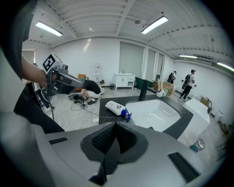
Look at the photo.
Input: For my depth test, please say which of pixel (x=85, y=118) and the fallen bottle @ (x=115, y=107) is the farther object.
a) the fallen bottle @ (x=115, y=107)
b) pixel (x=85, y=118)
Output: b)
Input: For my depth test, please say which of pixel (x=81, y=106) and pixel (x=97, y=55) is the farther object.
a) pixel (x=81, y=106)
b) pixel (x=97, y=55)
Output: b)
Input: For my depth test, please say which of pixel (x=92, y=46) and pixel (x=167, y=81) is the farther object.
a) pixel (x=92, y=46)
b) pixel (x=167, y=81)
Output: b)
